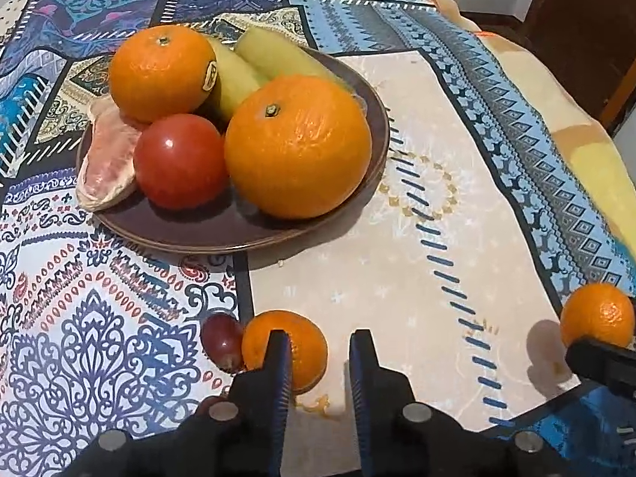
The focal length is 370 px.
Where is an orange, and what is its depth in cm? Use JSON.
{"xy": [299, 138], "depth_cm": 13.8}
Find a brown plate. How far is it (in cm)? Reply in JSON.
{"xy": [226, 225], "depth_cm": 17.6}
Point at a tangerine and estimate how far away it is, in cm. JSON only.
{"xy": [600, 312], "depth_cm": 11.7}
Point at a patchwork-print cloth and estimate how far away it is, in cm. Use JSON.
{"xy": [13, 279], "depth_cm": 15.4}
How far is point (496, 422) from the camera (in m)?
0.140
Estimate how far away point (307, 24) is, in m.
0.318
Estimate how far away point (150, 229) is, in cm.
16.5
